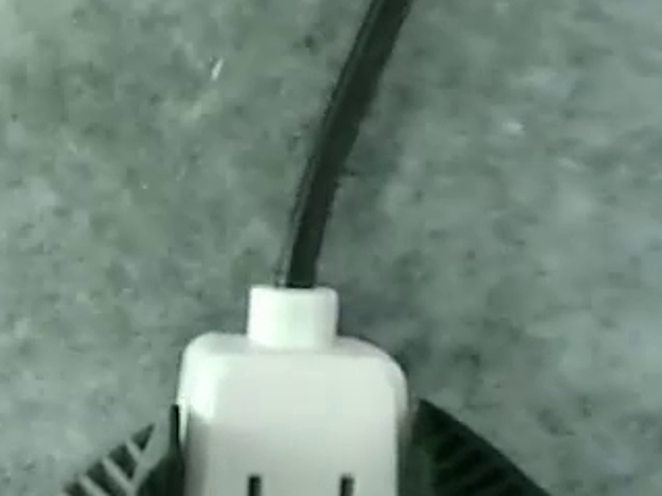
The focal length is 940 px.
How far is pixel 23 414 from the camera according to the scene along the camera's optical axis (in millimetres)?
111

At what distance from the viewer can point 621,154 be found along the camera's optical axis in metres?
0.114

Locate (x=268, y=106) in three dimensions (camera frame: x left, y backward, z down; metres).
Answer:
(0.007, -0.108, -0.016)

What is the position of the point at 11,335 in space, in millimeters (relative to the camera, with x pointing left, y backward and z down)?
(38, -109, 10)

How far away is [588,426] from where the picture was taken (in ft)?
0.398

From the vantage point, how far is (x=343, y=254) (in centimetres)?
11.3

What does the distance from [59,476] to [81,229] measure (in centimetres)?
3.1

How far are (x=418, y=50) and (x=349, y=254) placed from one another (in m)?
0.025

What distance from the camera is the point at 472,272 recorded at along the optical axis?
0.378 feet

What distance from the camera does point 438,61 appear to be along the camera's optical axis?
0.109 meters

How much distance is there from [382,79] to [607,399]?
4.9cm

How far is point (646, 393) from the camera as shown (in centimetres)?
12.1

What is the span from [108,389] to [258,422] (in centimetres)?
1.9

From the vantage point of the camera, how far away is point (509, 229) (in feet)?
0.376

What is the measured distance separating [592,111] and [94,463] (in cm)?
7.0

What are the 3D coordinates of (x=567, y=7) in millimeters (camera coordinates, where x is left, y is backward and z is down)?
(-26, -109, -27)

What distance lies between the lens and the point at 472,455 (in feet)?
0.353
